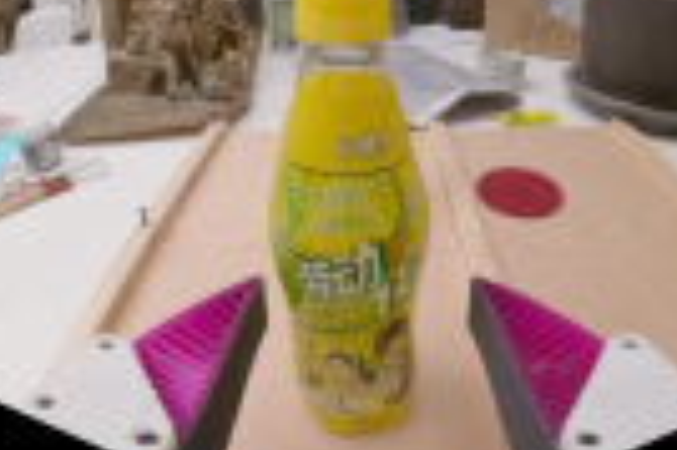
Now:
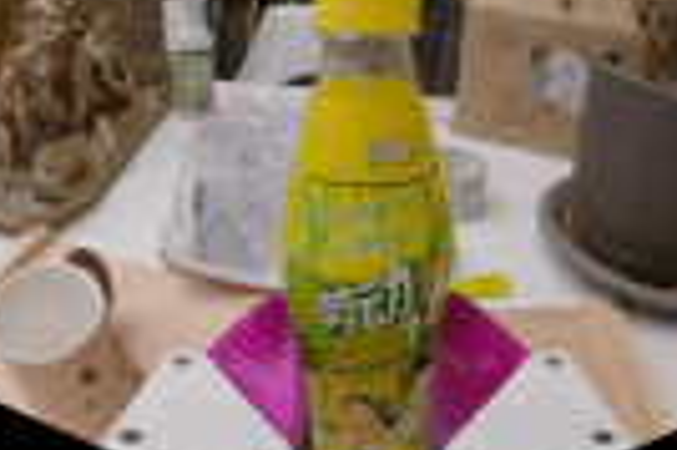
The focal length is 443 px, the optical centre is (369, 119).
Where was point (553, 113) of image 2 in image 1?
[558, 28]
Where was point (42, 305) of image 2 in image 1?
hidden
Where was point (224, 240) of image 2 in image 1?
hidden
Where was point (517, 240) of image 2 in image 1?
[552, 100]
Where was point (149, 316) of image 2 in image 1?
hidden
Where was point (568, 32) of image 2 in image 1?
out of view
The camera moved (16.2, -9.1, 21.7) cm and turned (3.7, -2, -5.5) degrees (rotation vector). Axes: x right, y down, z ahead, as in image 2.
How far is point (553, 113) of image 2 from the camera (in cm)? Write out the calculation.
In image 1: (558, 28)
Lens distortion: too large to triangulate
Depth by eye ≈ 66.6 cm
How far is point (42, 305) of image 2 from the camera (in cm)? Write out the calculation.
In image 1: hidden, so can't triangulate
Depth by eye ≈ 20.4 cm
